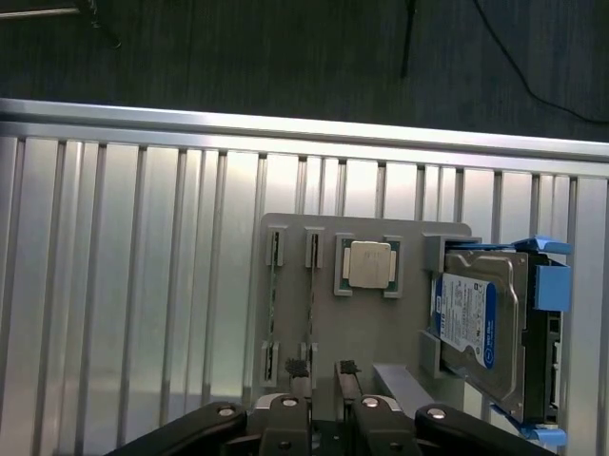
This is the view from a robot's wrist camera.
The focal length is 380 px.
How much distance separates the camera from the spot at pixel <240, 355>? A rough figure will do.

36 centimeters

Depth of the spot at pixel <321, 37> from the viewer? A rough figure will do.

124 centimeters

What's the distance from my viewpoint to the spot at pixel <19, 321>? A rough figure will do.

36 centimeters

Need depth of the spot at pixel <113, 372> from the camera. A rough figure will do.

36 centimeters

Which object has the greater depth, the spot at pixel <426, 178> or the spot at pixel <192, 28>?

The spot at pixel <192, 28>

